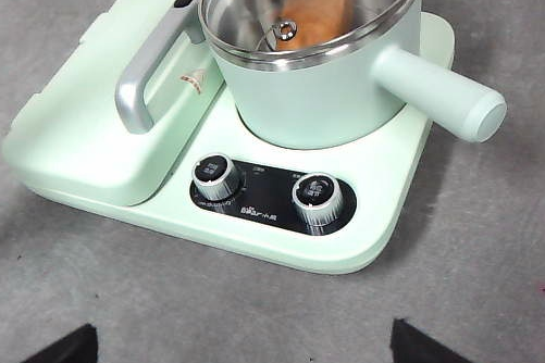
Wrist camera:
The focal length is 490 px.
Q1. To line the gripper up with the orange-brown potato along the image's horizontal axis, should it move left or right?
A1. right

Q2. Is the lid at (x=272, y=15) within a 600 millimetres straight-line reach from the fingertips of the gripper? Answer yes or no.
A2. Yes.

